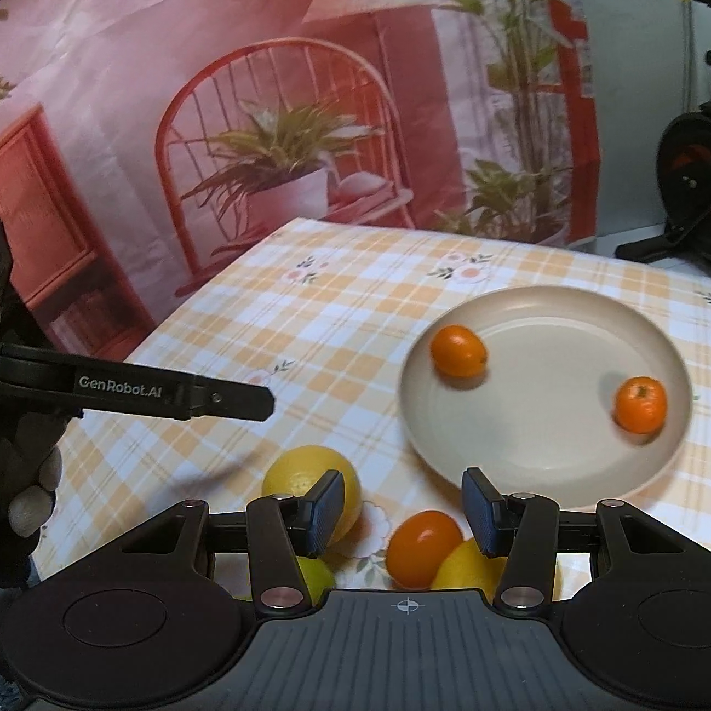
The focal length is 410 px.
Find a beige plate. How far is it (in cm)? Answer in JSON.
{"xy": [535, 425], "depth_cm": 25.0}
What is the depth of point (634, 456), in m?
0.213
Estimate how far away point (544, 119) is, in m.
0.686
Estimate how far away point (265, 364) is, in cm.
35.7
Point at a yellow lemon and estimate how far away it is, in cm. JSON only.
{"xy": [298, 467], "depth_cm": 20.6}
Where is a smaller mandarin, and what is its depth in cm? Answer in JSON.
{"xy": [459, 353], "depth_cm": 27.2}
